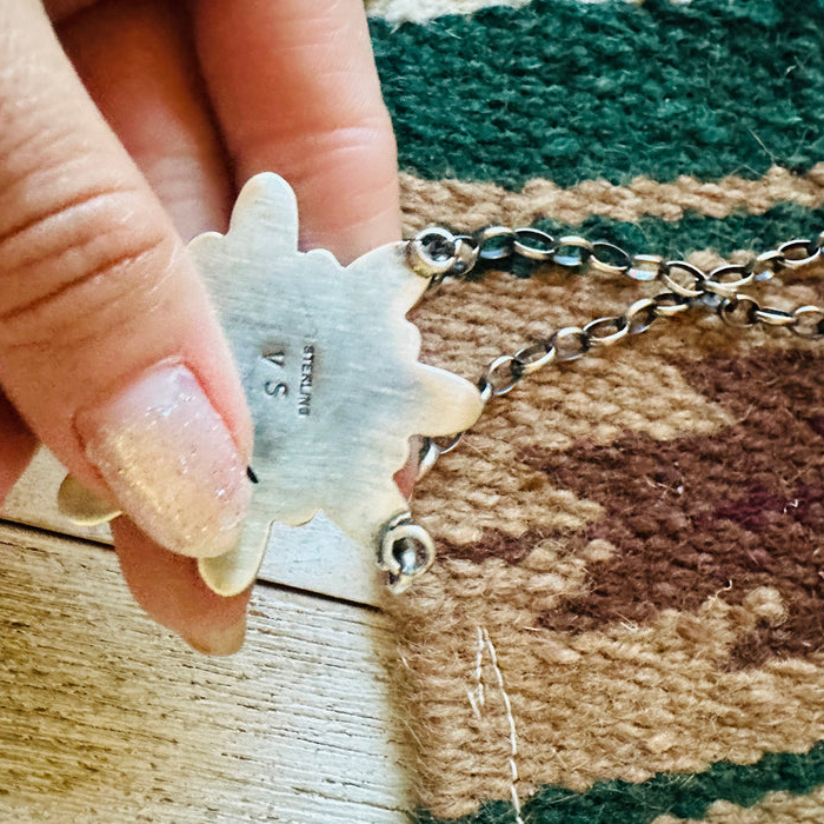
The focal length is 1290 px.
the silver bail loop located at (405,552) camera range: 11.3cm.
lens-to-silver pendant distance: 11.3cm.
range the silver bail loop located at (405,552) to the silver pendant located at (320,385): 1.6cm.
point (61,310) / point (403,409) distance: 3.2cm.
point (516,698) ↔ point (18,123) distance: 7.6cm.
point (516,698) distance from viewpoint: 13.1cm.
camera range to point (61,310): 9.6cm.
